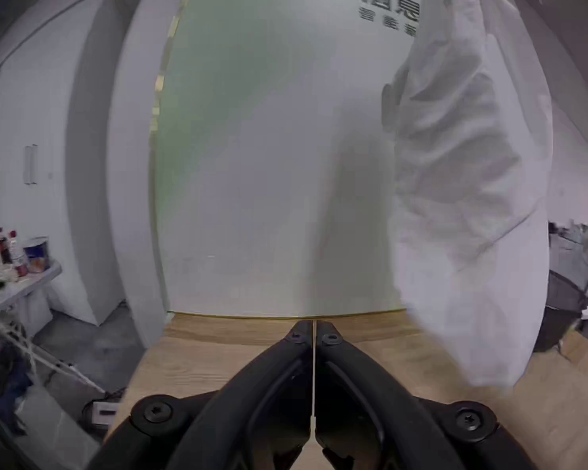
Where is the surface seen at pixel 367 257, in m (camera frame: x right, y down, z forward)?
(0.171, 0.054, 0.504)

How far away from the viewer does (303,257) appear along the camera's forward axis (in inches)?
19.19

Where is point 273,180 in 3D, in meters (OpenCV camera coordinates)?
(-0.041, -0.107, 0.435)

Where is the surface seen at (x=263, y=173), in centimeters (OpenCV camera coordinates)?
(-6.2, -12.0, 42.9)

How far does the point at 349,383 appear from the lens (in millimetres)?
64

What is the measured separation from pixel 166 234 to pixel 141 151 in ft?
0.599

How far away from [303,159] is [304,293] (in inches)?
11.66

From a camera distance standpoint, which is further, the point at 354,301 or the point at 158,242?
the point at 354,301

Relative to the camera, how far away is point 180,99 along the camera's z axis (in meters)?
0.364

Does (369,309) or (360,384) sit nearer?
(360,384)

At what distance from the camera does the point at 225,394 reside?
57 mm

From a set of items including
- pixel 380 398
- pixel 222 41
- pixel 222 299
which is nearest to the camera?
pixel 380 398

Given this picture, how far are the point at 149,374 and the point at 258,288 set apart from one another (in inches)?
11.69

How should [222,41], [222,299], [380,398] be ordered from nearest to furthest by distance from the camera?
[380,398] < [222,41] < [222,299]

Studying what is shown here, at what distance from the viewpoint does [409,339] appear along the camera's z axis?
44.5cm

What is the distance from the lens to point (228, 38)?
1.101 feet

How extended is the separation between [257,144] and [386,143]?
274 mm

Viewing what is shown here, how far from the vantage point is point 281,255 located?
48.1cm

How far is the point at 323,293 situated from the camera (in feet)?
1.702

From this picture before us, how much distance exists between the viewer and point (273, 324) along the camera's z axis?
500 millimetres

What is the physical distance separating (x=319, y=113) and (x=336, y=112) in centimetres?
3.6

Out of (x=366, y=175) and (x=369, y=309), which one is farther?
(x=369, y=309)

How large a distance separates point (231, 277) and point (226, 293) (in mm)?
43
